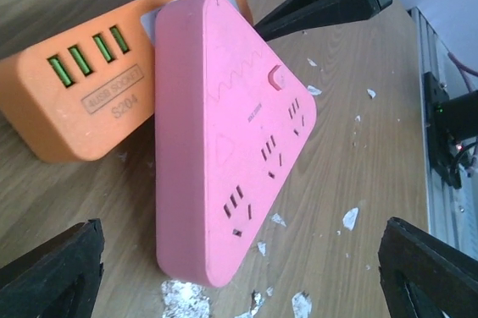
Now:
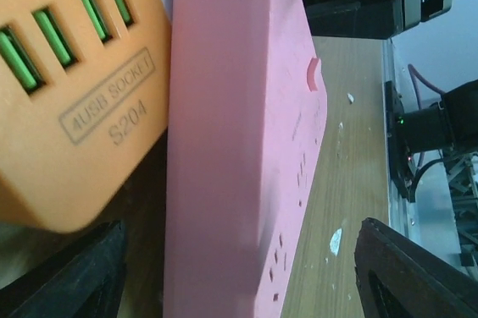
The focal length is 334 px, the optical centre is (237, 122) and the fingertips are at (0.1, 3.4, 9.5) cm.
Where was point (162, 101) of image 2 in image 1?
[149, 96]
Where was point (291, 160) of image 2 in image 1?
[250, 137]
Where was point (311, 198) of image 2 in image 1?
[318, 180]
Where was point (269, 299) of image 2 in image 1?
[226, 232]
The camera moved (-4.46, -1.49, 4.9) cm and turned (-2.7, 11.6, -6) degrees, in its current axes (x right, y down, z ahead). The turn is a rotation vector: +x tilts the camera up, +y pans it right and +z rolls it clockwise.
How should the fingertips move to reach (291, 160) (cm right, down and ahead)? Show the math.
In image 1: (250, 137)
Lens distortion: small
Corrected for the turn = (250, 137) rotated by (2.7, -11.6, 6) degrees = (181, 119)
Shift in x = 181 - 291 = -110 px
Pixels from centre = 181 - 237 = -56 px
Depth = (focal length * move right - pixels from centre * move ahead) / shift = (334 * (-4.46) - (-56) * 4.9) / (-110) = (-1489.64 - (-274.4)) / (-110) = -1215.24 / (-110) = 11.0 cm
Right of the camera = (x - centre x) * depth / focal length = (291 - 237) * 11.0 / 334 = 1.8 cm
Down from the camera = (y - centre y) * depth / focal length = (160 - 122) * 11.0 / 334 = 1.3 cm
From the fingertips = (right, down, depth) - fingertips = (1.8, 1.3, 11.0) - (0.1, 3.4, 9.5) = (1.7, -2.1, 1.5) cm
Between the fingers? no
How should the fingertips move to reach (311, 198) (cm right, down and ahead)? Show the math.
In image 1: (318, 180)
Lens distortion: small
Corrected for the turn = (318, 180) rotated by (2.7, -11.6, 6) degrees = (243, 167)
Shift in x = 243 - 311 = -68 px
Pixels from centre = 243 - 237 = 6 px
Depth = (focal length * move right - pixels from centre * move ahead) / shift = (334 * (-4.46) - 6 * 4.9) / (-68) = (-1489.64 - 29.4) / (-68) = -1519.04 / (-68) = 22.3 cm
Right of the camera = (x - centre x) * depth / focal length = (311 - 237) * 22.3 / 334 = 4.9 cm
Down from the camera = (y - centre y) * depth / focal length = (198 - 122) * 22.3 / 334 = 5.1 cm
From the fingertips = (right, down, depth) - fingertips = (4.9, 5.1, 22.3) - (0.1, 3.4, 9.5) = (4.8, 1.7, 12.8) cm
Between the fingers? no
